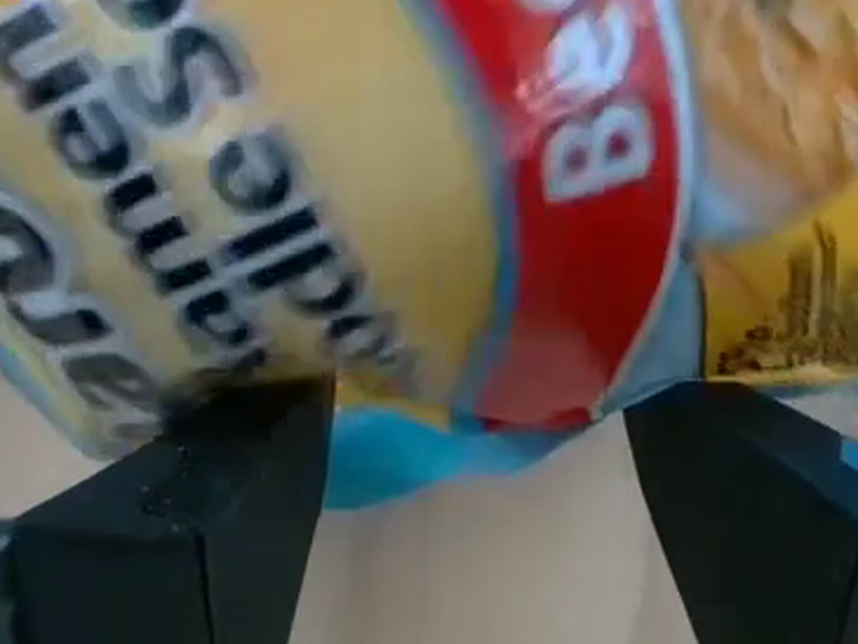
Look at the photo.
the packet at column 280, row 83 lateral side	Left
